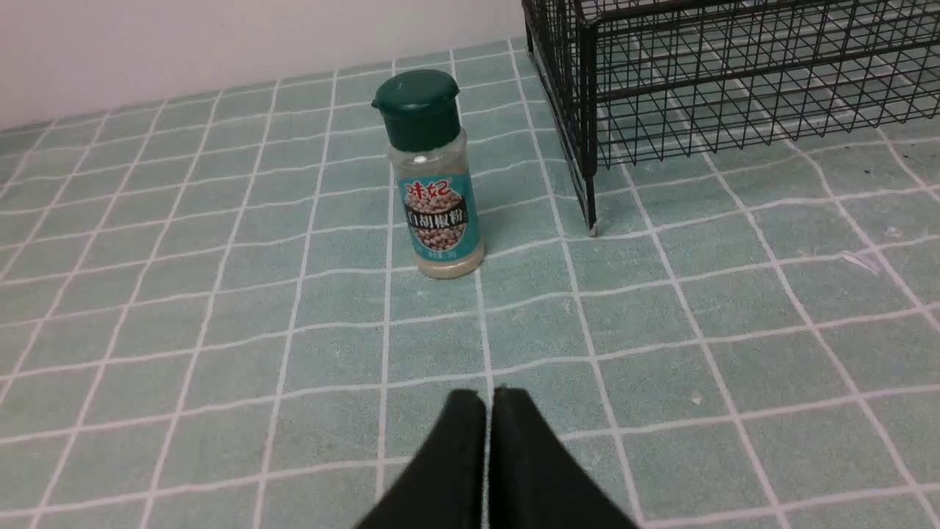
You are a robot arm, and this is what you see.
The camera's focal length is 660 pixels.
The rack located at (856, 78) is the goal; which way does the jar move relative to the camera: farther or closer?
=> Farther
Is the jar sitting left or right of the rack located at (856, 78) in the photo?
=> Left
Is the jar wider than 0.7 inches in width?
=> Yes
